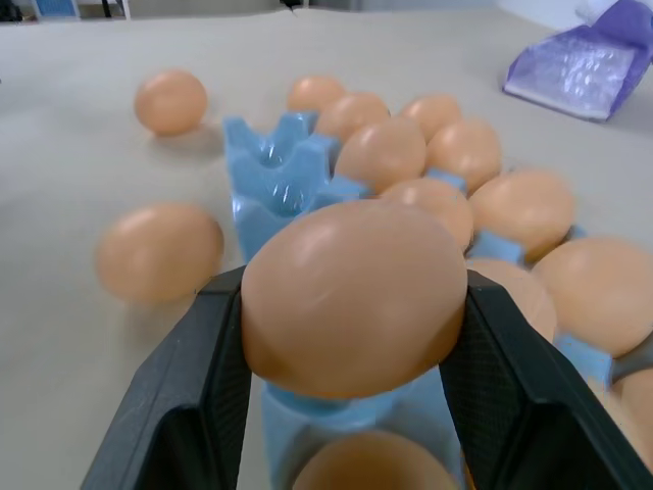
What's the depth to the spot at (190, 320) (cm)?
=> Around 7.2 centimeters.
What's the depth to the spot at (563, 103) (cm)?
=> Around 36.5 centimeters.
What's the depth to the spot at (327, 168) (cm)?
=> Around 20.1 centimeters.
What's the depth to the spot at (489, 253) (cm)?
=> Around 15.1 centimeters.
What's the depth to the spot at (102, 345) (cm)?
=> Around 15.3 centimeters.
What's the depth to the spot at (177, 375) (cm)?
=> Around 6.3 centimeters.
